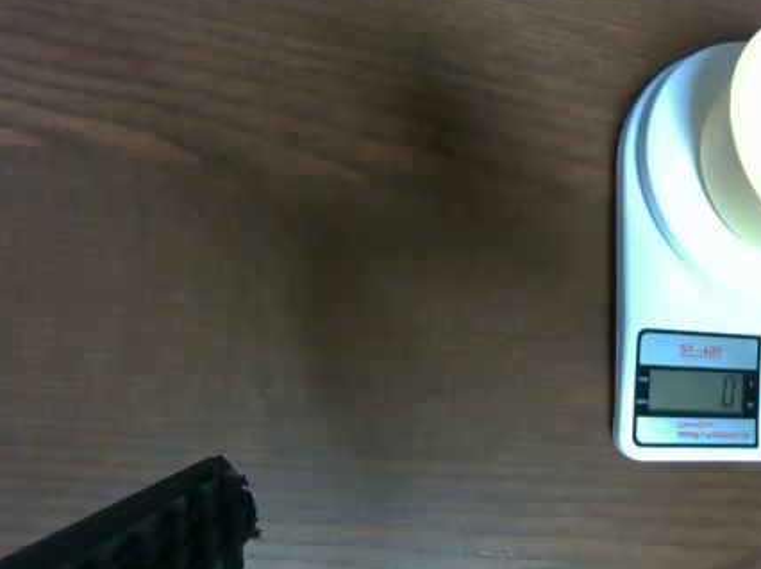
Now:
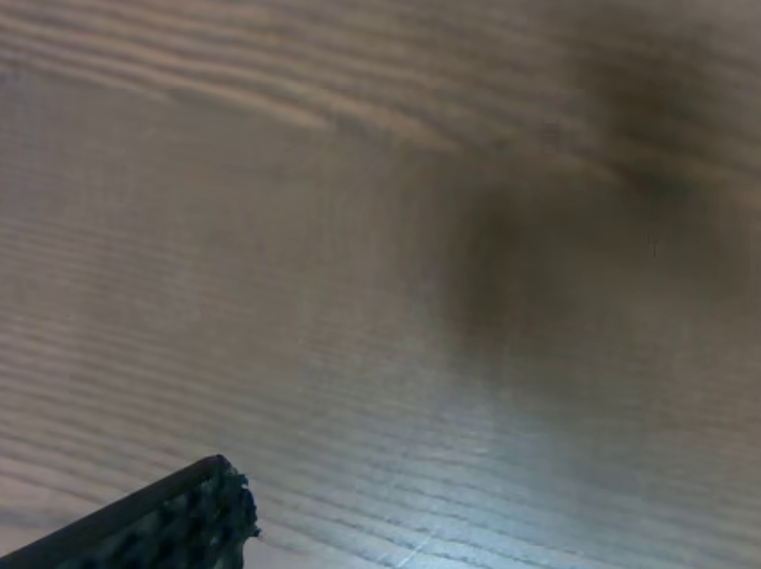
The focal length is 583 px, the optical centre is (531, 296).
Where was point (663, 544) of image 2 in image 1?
[444, 498]
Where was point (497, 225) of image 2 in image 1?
[249, 230]
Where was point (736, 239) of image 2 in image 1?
[476, 222]
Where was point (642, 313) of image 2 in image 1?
[399, 295]
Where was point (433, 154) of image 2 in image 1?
[171, 166]
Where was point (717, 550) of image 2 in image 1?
[491, 492]
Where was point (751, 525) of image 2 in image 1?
[518, 464]
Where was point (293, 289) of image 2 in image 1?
[21, 318]
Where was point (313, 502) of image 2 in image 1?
hidden
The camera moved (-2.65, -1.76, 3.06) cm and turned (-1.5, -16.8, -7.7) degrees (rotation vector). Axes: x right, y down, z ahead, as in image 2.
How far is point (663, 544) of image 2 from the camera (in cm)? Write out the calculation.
In image 1: (444, 498)
Lens distortion: small
Corrected for the turn = (444, 498) rotated by (1.5, 16.8, 7.7) degrees = (591, 478)
Shift in x = 591 - 663 = -72 px
Pixels from centre = 591 - 531 = 60 px
Depth = (focal length * move right - pixels from centre * move ahead) / shift = (583 * (-2.65) - 60 * 3.06) / (-72) = (-1544.95 - 183.6) / (-72) = -1728.55 / (-72) = 24.0 cm
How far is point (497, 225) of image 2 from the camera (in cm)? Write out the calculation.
In image 1: (249, 230)
Lens distortion: small
Corrected for the turn = (249, 230) rotated by (1.5, 16.8, 7.7) degrees = (448, 198)
Shift in x = 448 - 497 = -49 px
Pixels from centre = 448 - 531 = -83 px
Depth = (focal length * move right - pixels from centre * move ahead) / shift = (583 * (-2.65) - (-83) * 3.06) / (-49) = (-1544.95 - (-253.98)) / (-49) = -1290.97 / (-49) = 26.3 cm
